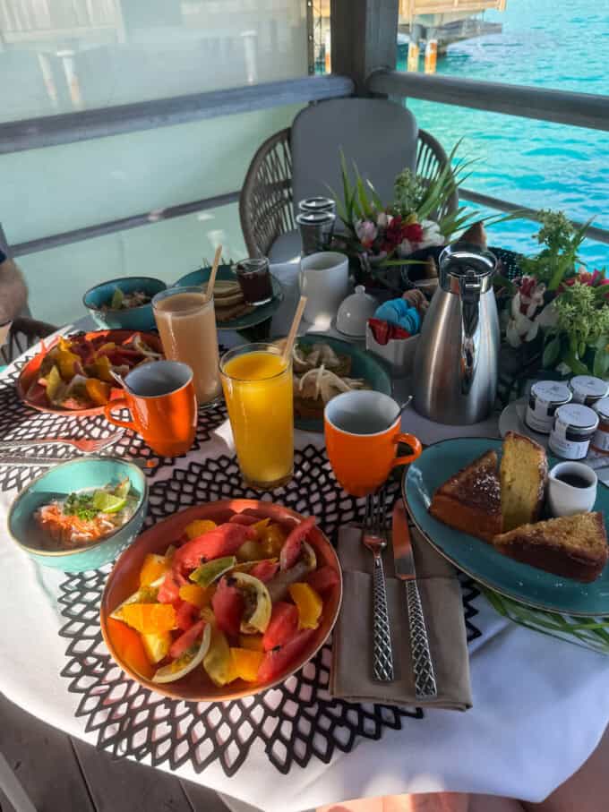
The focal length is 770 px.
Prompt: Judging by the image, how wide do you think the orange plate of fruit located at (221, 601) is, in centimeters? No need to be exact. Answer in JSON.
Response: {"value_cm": 22}

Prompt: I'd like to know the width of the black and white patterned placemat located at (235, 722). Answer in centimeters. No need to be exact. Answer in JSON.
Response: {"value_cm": 34}

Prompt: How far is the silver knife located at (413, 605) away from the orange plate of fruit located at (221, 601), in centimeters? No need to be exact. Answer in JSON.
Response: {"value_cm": 18}

